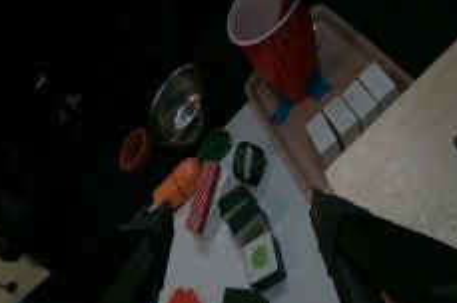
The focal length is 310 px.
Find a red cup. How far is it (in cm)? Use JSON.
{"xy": [282, 52], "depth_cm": 35.5}
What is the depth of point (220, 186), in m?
0.41
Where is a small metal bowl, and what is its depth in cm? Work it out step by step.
Location: (176, 116)
Endpoints: (175, 72), (175, 146)
Size in the image = 146 - 72 = 74 px
Actual size: about 12.4 cm
Distance = focal length * actual size / size in the image = 310 * 12.4 / 74 = 51.9 cm
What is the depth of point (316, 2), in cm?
48.4
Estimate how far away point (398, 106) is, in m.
0.22
